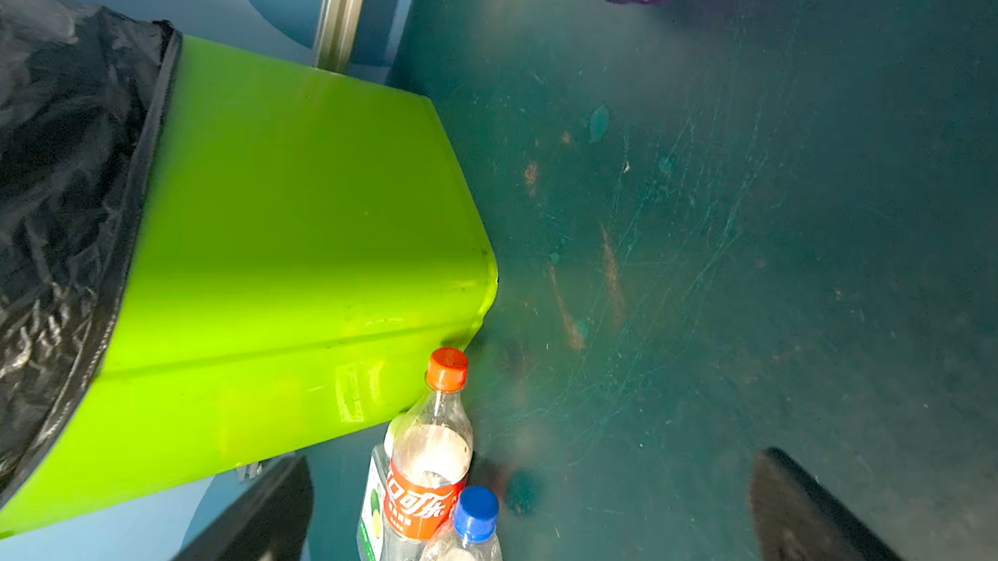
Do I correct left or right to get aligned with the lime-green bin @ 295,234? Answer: left
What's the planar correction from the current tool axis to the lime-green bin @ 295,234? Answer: 5.1 inches to the left; 1.9 inches down
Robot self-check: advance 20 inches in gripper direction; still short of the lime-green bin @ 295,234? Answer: no
